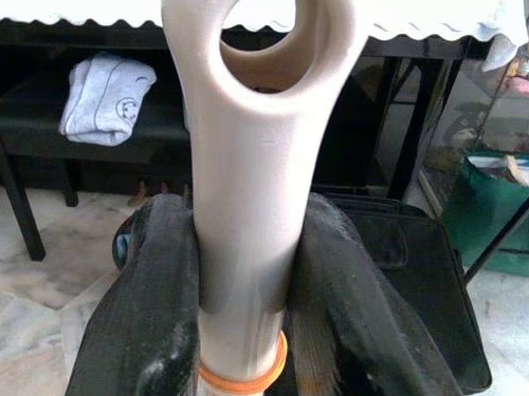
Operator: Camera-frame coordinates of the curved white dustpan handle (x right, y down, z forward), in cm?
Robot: (0.7, -0.8, 6.3)
